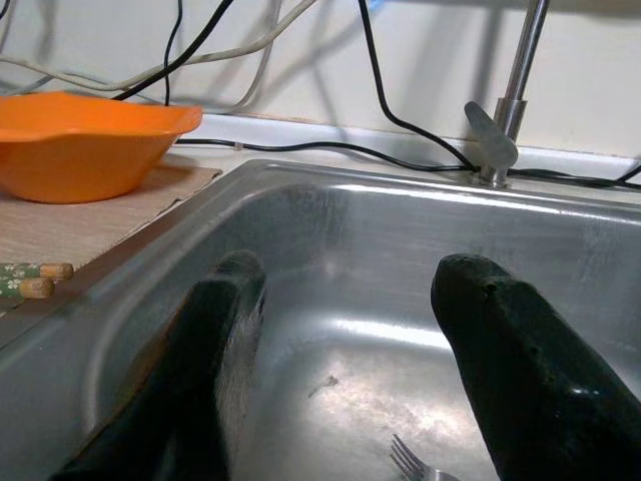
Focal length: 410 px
Let me check the distance from the spot at pixel (286,143) to the fork at (413,464). (Unit: inches) Answer in JSON. Answer: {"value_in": 14.3}
The fork at (413,464) and the spot at pixel (376,40): which is further from the camera? Answer in JSON. Answer: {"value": "spot at pixel (376,40)"}
How far away from the viewer does the spot at pixel (622,231) sit in inches? Answer in JSON. Answer: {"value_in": 15.0}
Which of the spot at pixel (282,360) or the spot at pixel (286,143) is the shorter distance from the camera? Answer in JSON. Answer: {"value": "spot at pixel (282,360)"}
dist the spot at pixel (376,40) to the spot at pixel (599,293) in inches? Answer in JSON. Answer: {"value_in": 14.1}
For this image, determine the depth of the spot at pixel (599,293). (Unit: inches) Answer in JSON. Answer: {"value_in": 15.9}
What depth does the camera see the spot at pixel (622,331) at in inches? Answer in JSON. Answer: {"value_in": 16.0}
